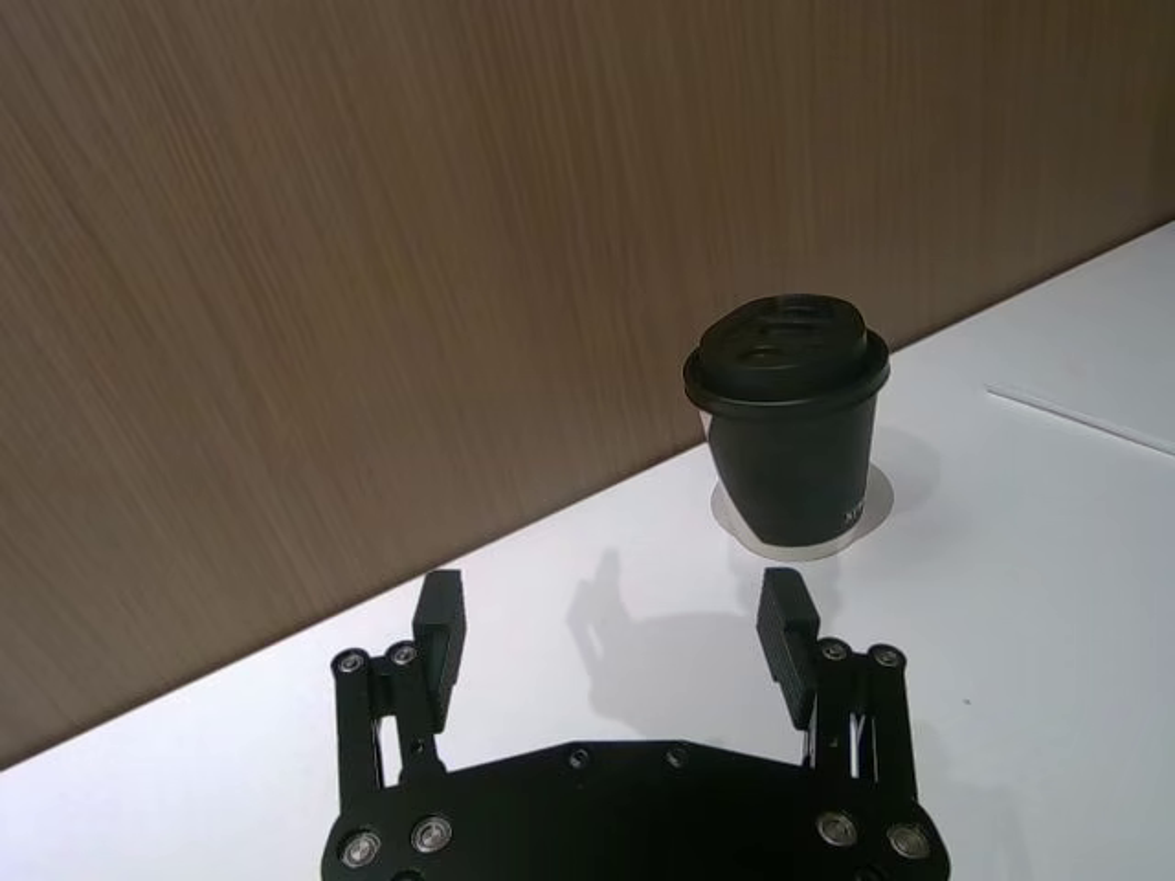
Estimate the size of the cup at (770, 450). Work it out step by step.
Physical size: about 11.5 cm
Opposite edges: (755, 538), (799, 296)
Size in the image = sqrt((799 - 755)^2 + (538 - 296)^2) = 246 px
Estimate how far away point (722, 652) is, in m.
0.310
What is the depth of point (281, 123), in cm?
29.8
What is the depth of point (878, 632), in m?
0.300
